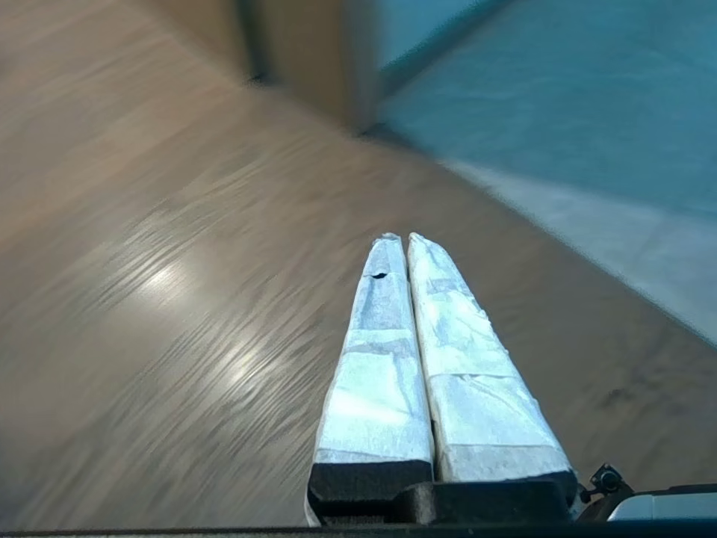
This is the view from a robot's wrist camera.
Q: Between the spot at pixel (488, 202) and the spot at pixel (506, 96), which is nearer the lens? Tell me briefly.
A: The spot at pixel (488, 202) is nearer.
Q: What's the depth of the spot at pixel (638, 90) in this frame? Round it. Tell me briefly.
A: Around 105 cm.
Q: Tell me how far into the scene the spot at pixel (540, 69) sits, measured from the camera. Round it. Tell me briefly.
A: Looks like 109 cm.
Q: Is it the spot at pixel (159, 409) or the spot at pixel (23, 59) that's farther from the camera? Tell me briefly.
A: the spot at pixel (23, 59)
